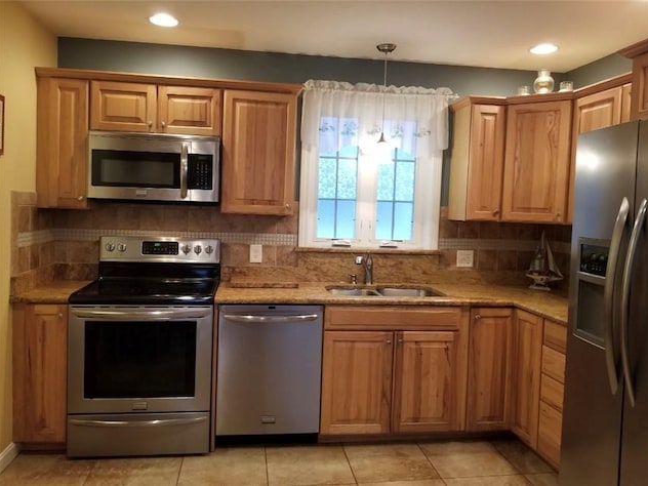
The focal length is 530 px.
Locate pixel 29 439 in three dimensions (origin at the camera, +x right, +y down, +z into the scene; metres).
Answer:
(-1.58, 1.05, 2.82)

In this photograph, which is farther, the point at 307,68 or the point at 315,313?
the point at 307,68

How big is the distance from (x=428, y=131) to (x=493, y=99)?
1.58ft

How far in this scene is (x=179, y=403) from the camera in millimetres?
2877

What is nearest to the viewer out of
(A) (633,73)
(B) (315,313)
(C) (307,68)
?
(A) (633,73)

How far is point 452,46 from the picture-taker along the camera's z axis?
10.6 feet

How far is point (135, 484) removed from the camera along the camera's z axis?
2.61 m

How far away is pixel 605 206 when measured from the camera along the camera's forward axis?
211 cm

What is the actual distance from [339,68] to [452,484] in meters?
2.62

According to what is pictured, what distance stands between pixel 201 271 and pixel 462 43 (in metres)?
2.15

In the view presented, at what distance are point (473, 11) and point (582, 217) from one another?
47.3 inches

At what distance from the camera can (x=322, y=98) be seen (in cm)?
351

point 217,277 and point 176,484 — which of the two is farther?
point 217,277

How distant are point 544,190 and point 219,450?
2493mm

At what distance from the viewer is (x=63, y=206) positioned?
10.1 feet

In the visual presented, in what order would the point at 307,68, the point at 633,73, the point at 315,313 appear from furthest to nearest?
the point at 307,68 > the point at 315,313 > the point at 633,73

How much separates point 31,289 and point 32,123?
93 cm

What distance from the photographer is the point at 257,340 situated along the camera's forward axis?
2.94 metres

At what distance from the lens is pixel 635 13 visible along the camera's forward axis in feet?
8.65

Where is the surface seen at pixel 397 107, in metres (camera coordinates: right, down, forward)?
(0.50, -0.93, 3.59)

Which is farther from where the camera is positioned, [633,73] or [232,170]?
[232,170]

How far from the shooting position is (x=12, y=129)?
2726mm

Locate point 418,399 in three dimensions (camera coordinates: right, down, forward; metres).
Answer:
(0.56, 0.92, 3.09)
